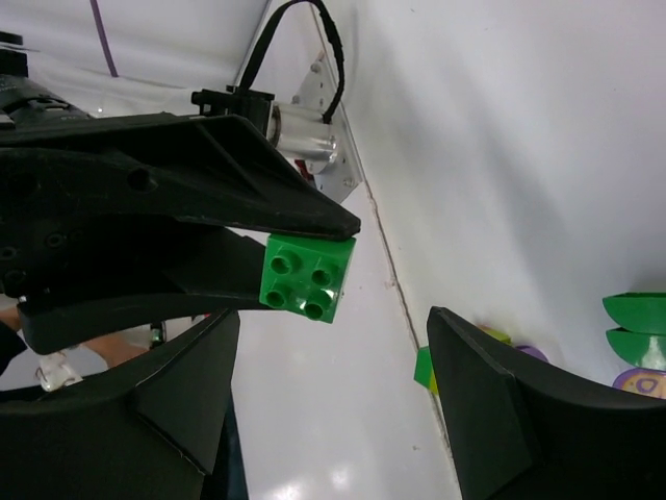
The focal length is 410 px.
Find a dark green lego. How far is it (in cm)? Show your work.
Location: (304, 270)
Opposite edges: (264, 260), (342, 282)
Span in pixels = sqrt((342 - 264)**2 + (282 - 260)**2) = 81 px
Actual span ~ 3.1 cm
Depth = focal length * actual span / span in pixels = 410 * 3.1 / 81 = 15.7 cm
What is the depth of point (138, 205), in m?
0.14
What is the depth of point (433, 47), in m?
0.38
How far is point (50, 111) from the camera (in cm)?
18.2
